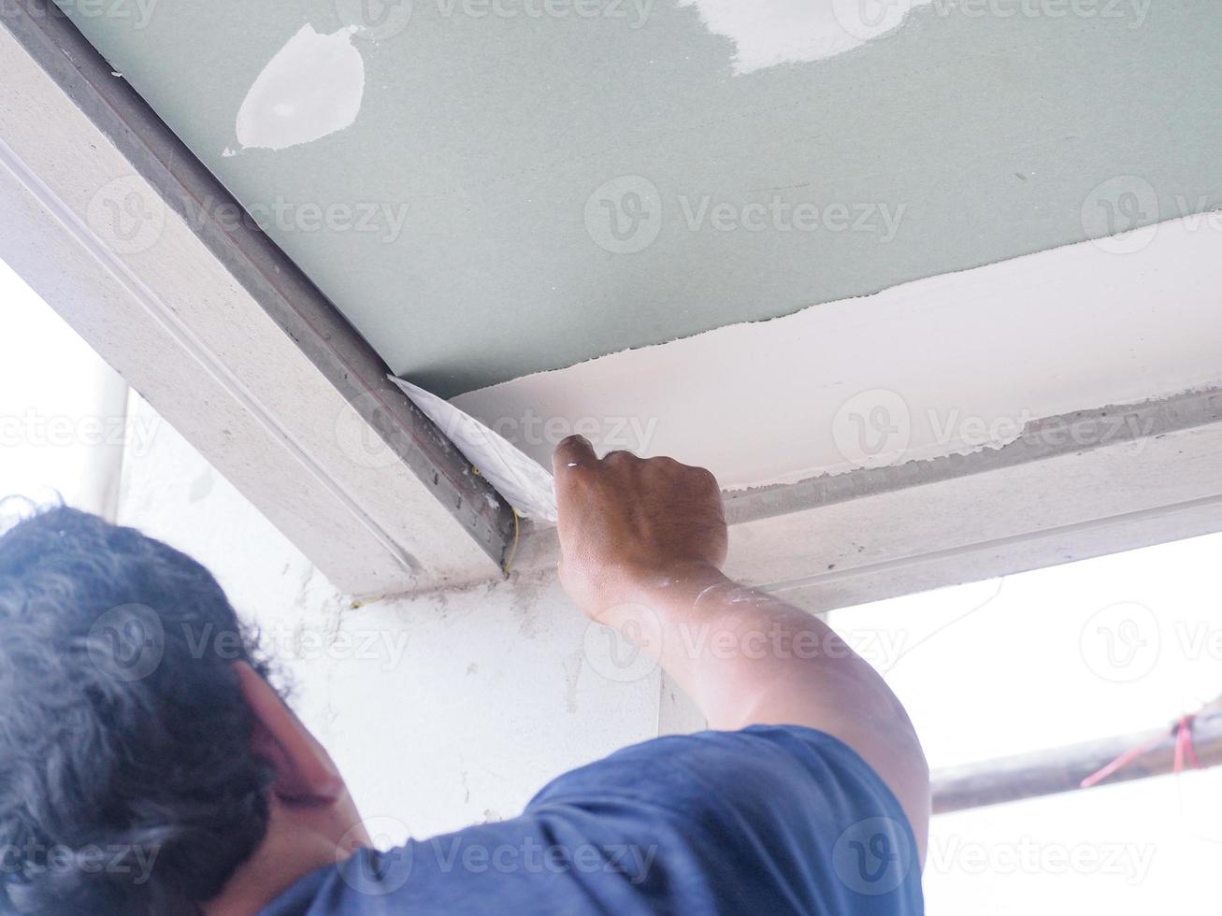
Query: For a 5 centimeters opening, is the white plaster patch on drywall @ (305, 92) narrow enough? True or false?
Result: False.
